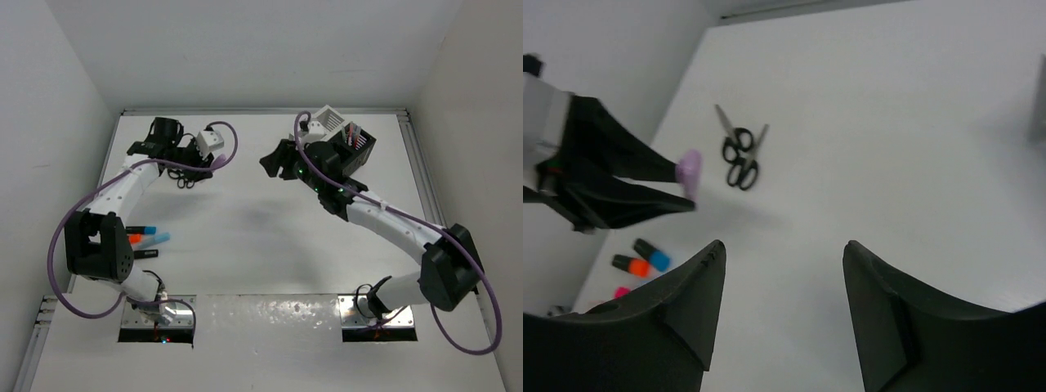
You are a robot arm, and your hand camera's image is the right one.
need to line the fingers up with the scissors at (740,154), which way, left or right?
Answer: Left, no doubt.
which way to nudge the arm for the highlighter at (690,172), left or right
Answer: Hmm, left.
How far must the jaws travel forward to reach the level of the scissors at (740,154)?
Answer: 327 mm or so.
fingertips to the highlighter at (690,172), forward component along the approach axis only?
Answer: It's 101 mm.
